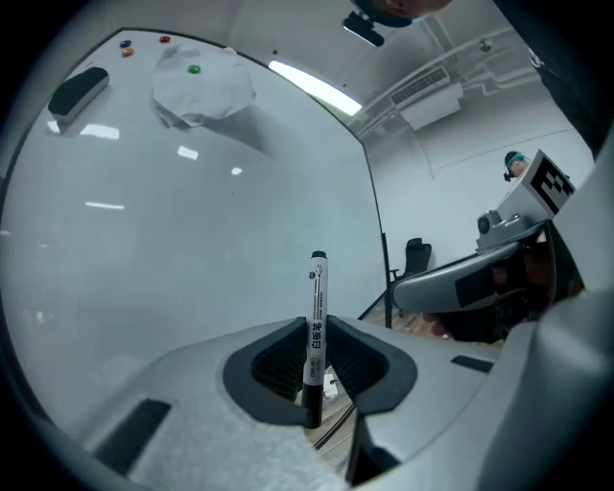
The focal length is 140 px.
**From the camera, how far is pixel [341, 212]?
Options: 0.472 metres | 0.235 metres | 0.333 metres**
0.472 metres

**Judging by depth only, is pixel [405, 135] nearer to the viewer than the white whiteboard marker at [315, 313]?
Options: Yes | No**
No

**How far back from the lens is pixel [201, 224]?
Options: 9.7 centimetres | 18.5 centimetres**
18.5 centimetres

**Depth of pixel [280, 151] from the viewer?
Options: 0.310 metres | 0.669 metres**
0.310 metres

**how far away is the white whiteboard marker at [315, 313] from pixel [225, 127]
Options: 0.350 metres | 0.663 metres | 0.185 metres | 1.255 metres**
0.350 metres

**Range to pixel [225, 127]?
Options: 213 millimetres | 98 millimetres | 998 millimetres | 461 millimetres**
213 millimetres

